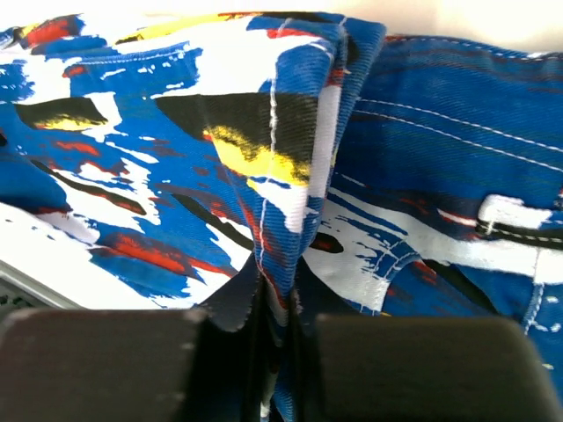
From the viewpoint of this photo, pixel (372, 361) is 3.2 cm away.
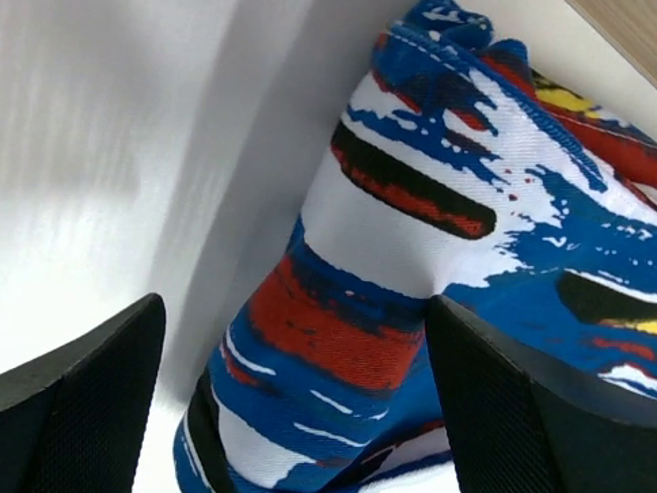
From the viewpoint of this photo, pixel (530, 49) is 20.9 cm away.
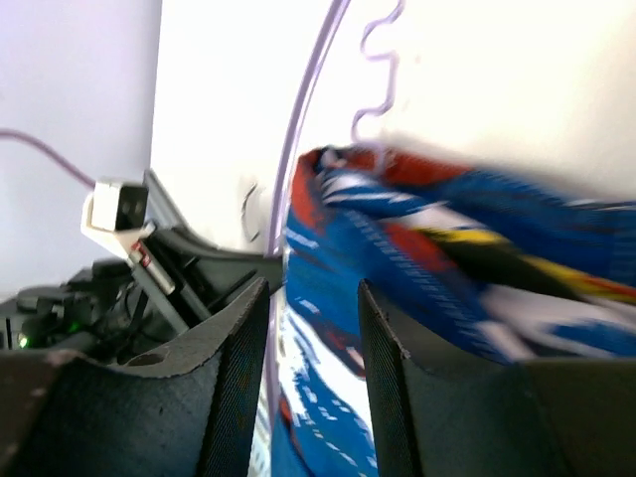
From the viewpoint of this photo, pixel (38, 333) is 31.0 cm away.
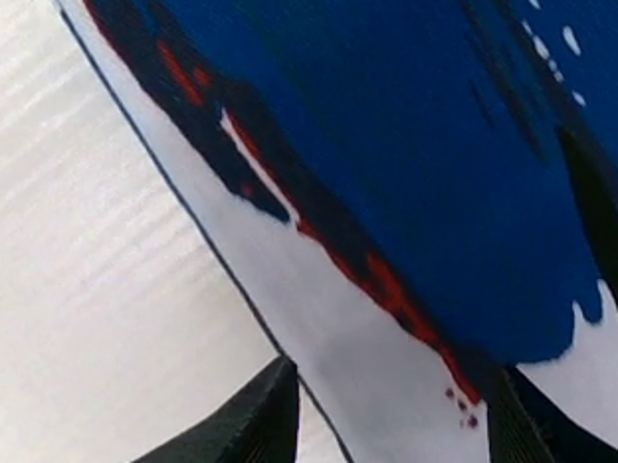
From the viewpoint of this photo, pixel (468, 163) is 15.9 cm away.
